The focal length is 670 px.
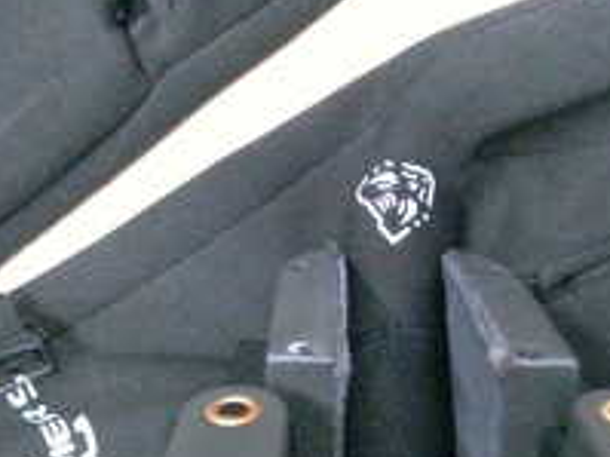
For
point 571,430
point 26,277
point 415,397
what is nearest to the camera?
point 571,430

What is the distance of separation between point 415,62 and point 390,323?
45mm

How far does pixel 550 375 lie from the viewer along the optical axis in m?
0.069

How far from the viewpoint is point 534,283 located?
96 mm

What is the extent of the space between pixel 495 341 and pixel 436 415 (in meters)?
0.018

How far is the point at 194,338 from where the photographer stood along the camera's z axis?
101 millimetres

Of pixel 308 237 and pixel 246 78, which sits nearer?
pixel 308 237

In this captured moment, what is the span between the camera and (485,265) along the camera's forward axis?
3.58 inches

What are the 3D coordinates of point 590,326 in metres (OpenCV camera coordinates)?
(0.041, 0.014, 0.093)

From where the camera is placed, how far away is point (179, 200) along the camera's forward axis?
0.109 metres

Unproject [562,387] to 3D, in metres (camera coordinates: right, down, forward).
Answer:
(0.027, 0.017, 0.069)

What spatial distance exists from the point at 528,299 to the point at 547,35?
0.044 m

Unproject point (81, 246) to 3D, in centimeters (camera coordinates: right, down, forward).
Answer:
(-3.9, 0.3, 11.8)

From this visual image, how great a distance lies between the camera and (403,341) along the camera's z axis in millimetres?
88

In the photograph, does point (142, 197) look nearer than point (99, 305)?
No

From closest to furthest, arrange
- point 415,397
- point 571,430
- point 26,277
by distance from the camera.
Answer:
point 571,430, point 415,397, point 26,277

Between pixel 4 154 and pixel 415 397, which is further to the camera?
pixel 4 154

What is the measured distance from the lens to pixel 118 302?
10.6cm

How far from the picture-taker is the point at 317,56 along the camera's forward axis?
5.49 inches

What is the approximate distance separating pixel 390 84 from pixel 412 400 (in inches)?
2.02

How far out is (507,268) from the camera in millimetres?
98

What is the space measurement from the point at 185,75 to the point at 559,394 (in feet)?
0.320

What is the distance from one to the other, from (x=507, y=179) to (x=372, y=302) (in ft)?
0.109
